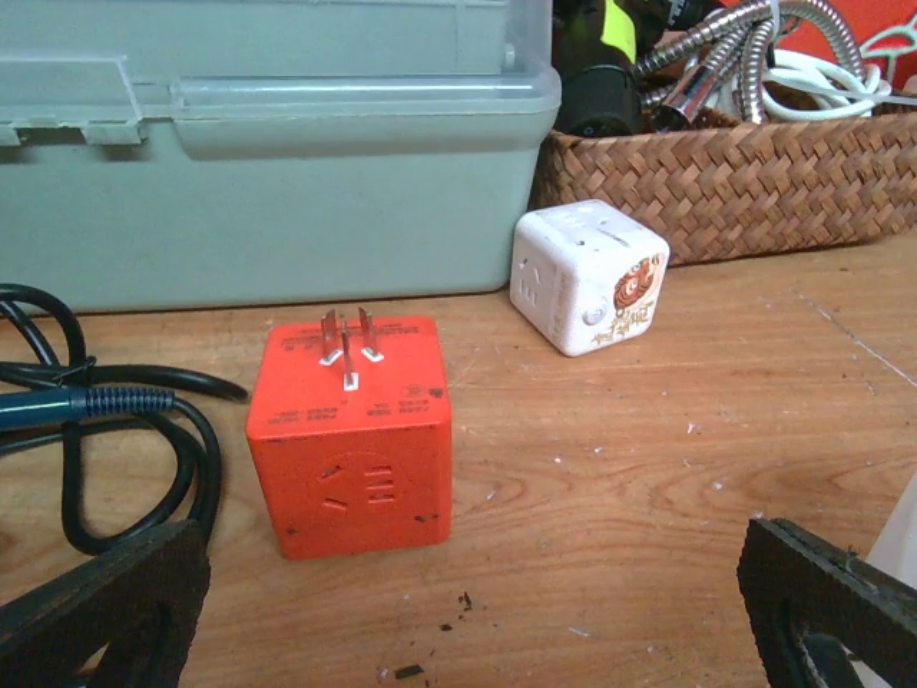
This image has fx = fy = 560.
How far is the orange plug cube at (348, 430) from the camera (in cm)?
16.0
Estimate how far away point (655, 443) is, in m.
0.24
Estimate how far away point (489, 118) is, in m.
0.25
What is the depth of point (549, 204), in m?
0.32
